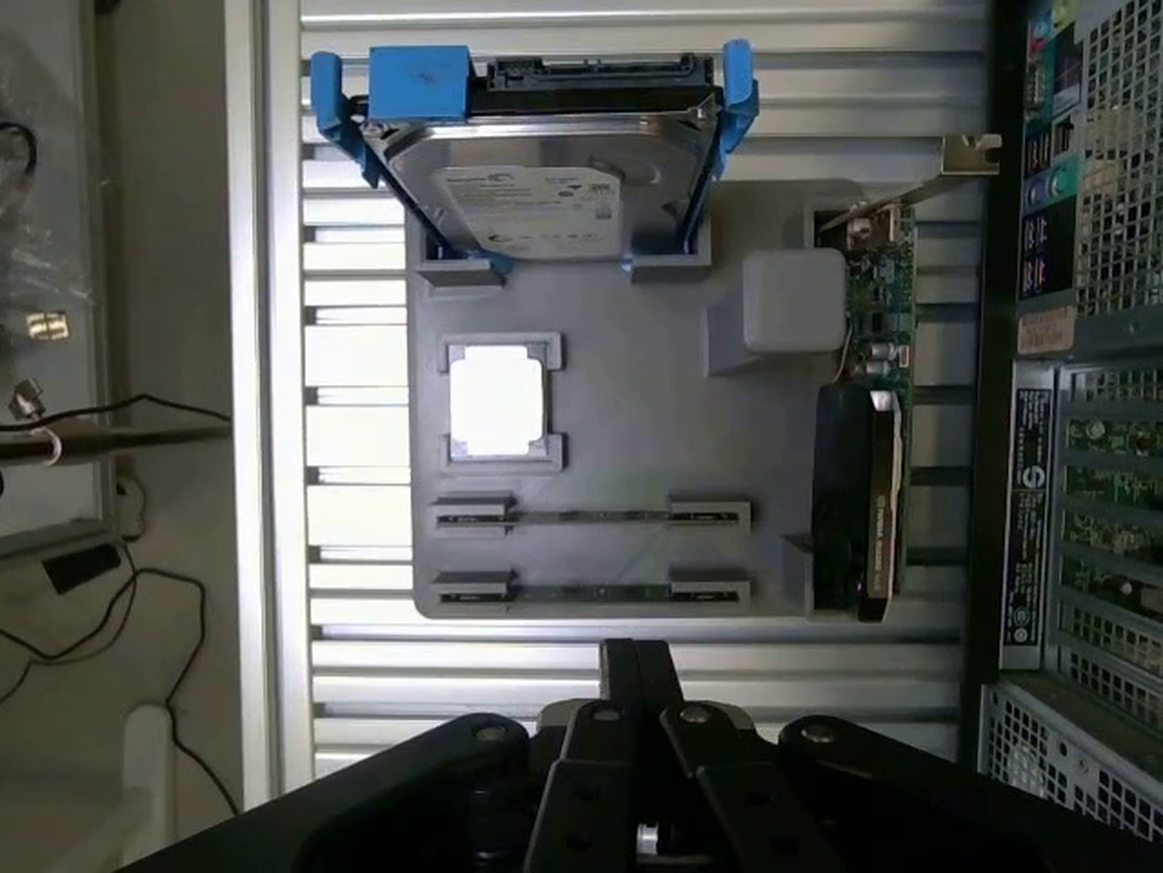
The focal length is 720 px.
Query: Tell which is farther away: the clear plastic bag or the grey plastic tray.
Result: The clear plastic bag
